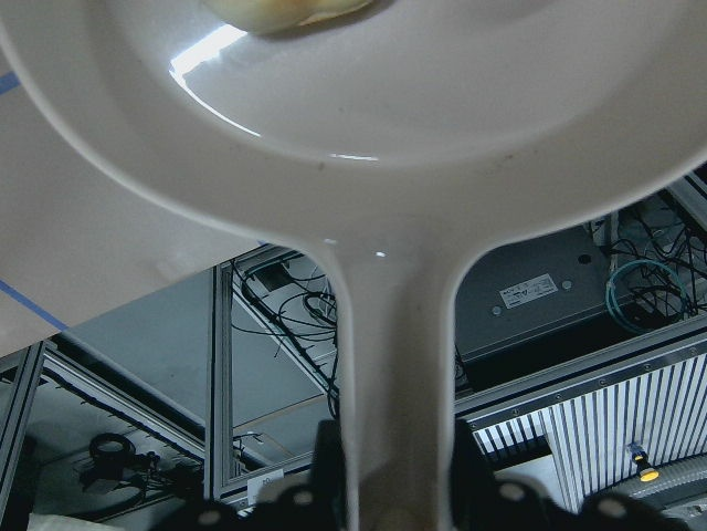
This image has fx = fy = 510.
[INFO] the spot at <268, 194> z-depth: 170 mm.
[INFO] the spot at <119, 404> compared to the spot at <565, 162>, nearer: The spot at <565, 162>.
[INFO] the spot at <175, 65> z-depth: 184 mm.
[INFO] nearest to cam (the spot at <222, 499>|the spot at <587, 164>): The spot at <587, 164>.
